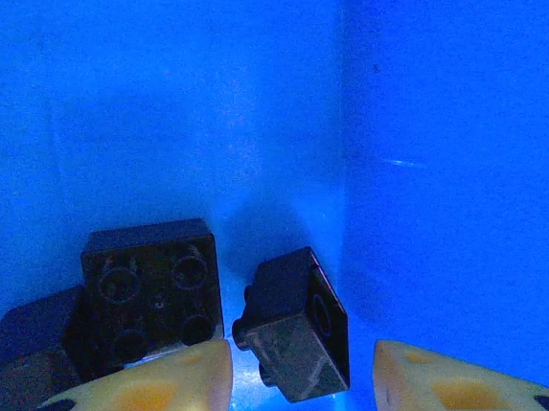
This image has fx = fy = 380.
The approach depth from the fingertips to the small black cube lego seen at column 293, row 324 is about 0.6cm.
